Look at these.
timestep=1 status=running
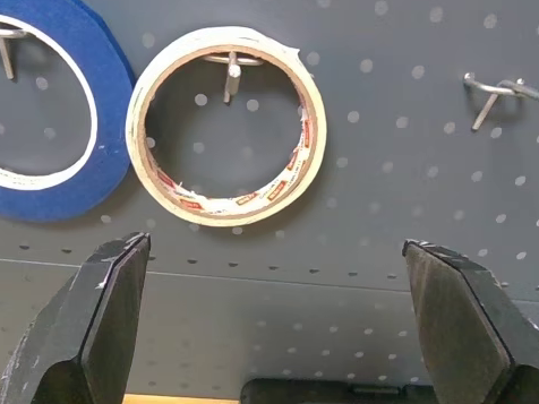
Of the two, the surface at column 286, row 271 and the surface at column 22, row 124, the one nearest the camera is the surface at column 22, row 124.
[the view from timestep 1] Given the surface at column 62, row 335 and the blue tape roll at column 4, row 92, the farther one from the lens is the blue tape roll at column 4, row 92.
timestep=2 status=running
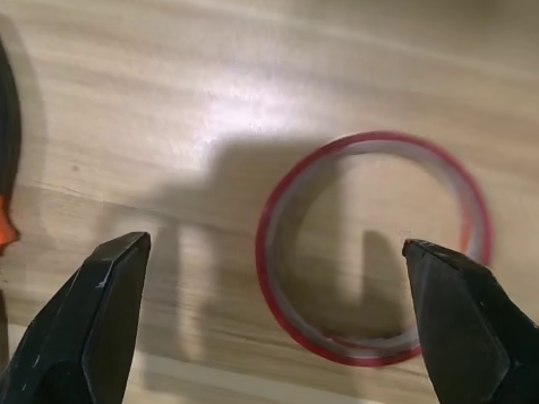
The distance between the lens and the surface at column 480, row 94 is 17.9 cm.
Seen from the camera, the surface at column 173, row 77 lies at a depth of 17.2 cm.
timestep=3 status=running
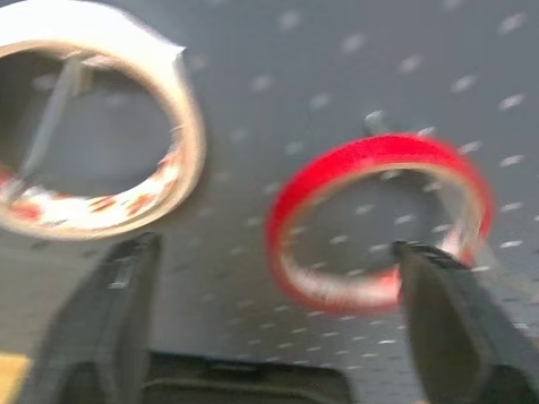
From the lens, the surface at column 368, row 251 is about 24.9 cm away.
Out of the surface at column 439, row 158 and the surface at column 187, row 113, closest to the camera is the surface at column 187, row 113.
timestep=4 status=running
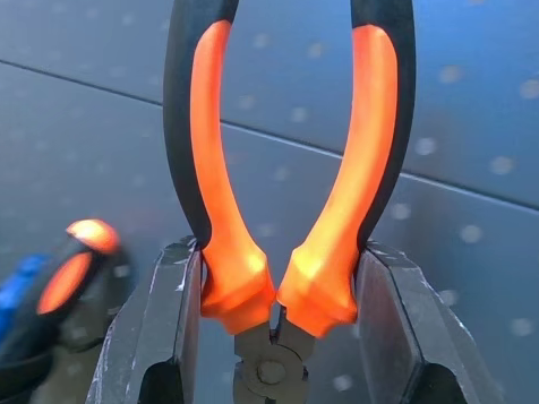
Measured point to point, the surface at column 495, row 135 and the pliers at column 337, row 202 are 6.4 cm apart.
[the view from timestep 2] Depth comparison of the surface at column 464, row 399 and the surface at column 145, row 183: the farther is the surface at column 145, row 183.
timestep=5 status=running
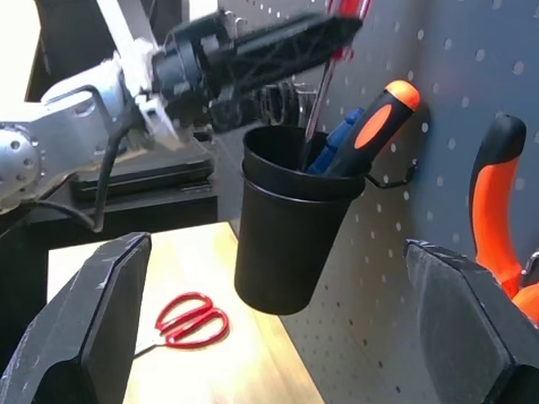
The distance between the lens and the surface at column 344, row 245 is 39.6 cm.
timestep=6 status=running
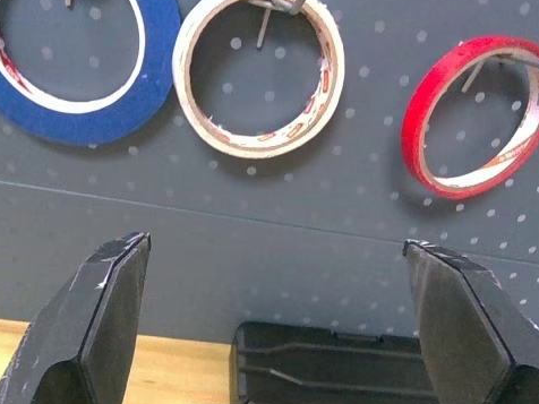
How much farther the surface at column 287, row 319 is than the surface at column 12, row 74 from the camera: 12.3 cm.
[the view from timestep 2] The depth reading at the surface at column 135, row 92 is 17.1 cm.
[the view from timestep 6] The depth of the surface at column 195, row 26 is 21.2 cm.
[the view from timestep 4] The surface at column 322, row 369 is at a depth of 17.8 cm.
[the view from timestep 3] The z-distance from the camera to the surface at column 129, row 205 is 18.6 cm.
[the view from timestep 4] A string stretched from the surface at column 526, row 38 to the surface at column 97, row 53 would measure 18.7 cm.
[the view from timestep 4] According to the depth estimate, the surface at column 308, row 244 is 12.9 cm from the camera.
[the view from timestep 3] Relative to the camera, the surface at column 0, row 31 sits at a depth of 12.5 cm.
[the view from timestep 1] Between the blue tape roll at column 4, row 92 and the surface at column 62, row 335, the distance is 16.5 cm.
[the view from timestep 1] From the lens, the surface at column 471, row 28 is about 20.4 cm away.
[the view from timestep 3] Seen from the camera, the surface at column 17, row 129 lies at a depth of 16.9 cm.
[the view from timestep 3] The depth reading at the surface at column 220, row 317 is 28.5 cm.
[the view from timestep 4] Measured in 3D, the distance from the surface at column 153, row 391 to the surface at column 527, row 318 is 12.4 cm.
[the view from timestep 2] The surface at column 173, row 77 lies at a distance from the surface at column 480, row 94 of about 11.9 cm.
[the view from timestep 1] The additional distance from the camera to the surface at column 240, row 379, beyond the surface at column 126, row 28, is 12.7 cm.
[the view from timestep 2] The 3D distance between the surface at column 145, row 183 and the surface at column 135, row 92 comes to 3.6 cm.
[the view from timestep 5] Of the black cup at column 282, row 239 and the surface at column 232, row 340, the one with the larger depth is the surface at column 232, row 340.
